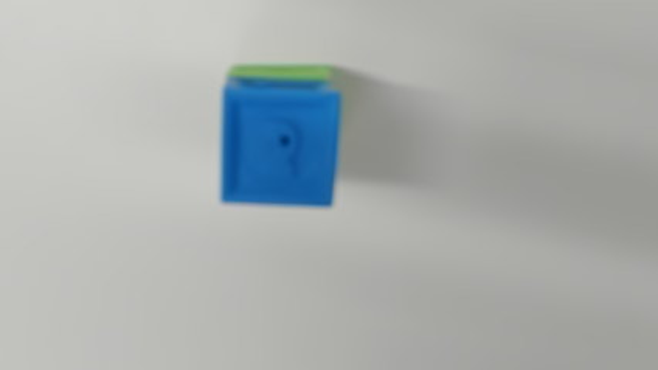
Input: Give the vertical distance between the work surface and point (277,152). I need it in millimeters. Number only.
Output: 105
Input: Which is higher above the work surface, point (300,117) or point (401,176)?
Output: point (300,117)
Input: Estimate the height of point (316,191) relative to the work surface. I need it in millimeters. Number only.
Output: 106
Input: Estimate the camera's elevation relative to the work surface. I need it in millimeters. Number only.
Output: 463
